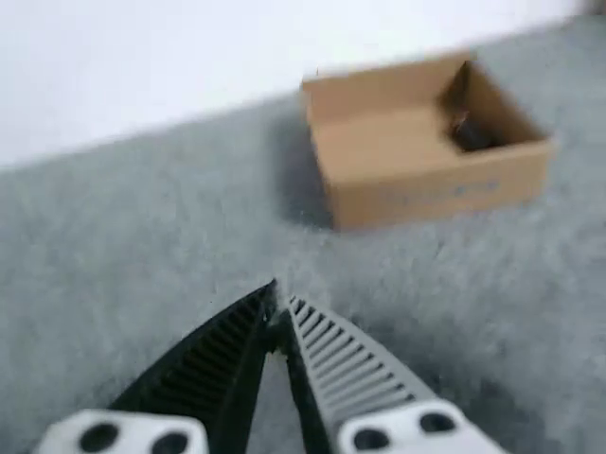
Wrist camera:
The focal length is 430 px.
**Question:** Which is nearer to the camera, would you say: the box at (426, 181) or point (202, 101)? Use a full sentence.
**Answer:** When the box at (426, 181) and point (202, 101) are compared by distance to the camera, the closer is the box at (426, 181).

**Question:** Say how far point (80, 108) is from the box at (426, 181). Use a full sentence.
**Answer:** The distance separating point (80, 108) and the box at (426, 181) is roughly 0.330 m.

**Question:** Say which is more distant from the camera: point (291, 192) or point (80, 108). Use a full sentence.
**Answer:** Of point (291, 192) and point (80, 108), the more distant from the viewpoint is point (80, 108).

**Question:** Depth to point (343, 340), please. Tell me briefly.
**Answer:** Point (343, 340) has a depth from the camera of 0.102 m.

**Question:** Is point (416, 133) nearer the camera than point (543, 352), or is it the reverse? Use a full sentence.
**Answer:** Comparing point (416, 133) with point (543, 352), the nearer to the camera is point (543, 352).

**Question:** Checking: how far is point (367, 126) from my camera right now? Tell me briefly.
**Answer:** In camera coordinates, point (367, 126) has a depth of 0.402 m.

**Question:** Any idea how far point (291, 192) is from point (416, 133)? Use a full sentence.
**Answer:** The vector from point (291, 192) to point (416, 133) has a length of 0.128 m.

